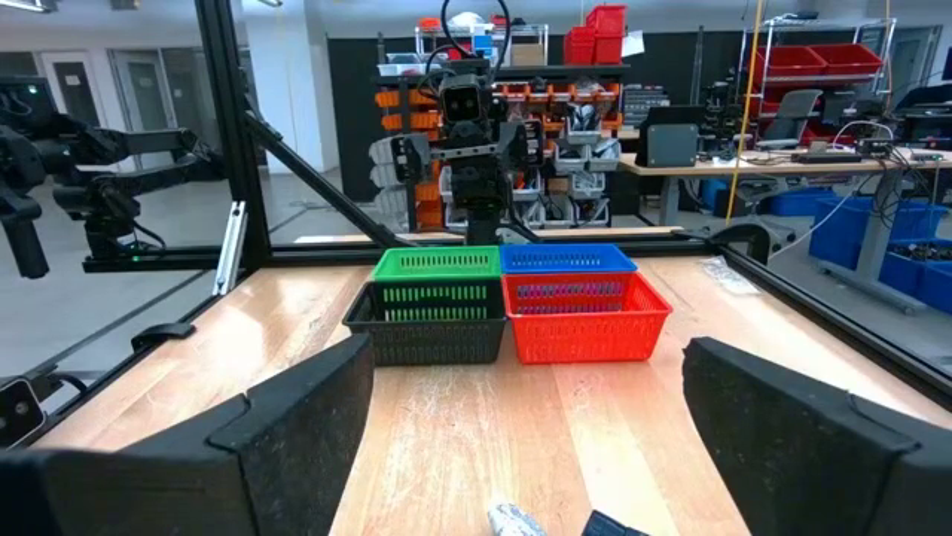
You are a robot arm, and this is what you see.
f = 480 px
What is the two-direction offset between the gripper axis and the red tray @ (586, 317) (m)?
right by 0.084 meters, down by 0.133 meters

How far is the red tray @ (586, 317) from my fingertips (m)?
about 0.332 meters

